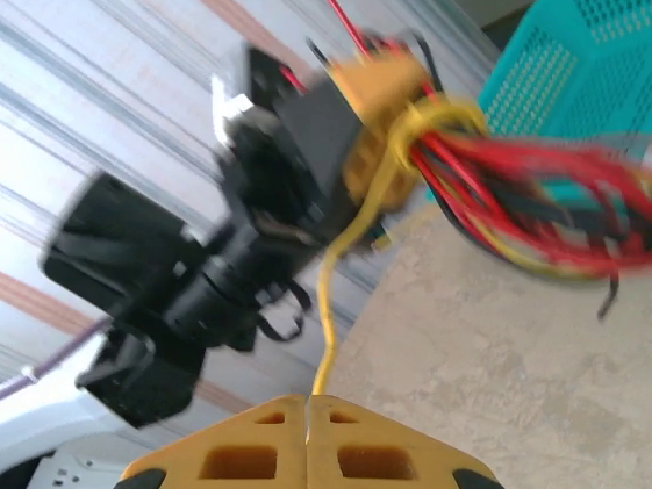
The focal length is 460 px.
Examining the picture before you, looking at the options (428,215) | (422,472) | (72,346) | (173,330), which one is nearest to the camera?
(422,472)

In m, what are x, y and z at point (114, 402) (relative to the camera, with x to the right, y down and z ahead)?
(-0.141, 0.106, 0.297)

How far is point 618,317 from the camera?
0.413 meters

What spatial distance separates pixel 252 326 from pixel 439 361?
339 millimetres

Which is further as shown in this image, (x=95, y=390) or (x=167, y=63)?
(x=167, y=63)

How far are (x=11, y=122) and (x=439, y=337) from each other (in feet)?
2.105

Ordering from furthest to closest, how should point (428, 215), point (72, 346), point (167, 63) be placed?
1. point (428, 215)
2. point (167, 63)
3. point (72, 346)

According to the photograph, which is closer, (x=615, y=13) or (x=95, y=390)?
(x=95, y=390)

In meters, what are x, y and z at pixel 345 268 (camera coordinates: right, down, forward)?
(0.034, 0.044, 0.816)

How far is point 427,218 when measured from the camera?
2.489 ft

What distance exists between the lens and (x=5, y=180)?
0.611 metres

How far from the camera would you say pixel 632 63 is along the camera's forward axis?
57.4cm

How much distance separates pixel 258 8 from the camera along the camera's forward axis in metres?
0.720

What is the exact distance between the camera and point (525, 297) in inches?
19.97

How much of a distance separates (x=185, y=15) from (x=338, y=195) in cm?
61.4

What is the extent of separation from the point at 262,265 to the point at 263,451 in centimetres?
17.1

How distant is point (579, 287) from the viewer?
46.3 centimetres

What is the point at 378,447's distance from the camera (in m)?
0.072

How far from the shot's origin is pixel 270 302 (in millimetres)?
258

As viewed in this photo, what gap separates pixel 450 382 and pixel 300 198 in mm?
384

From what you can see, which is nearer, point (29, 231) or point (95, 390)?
point (95, 390)

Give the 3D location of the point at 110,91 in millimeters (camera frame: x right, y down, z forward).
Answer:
(-312, -222, 652)

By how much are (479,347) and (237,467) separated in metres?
0.491
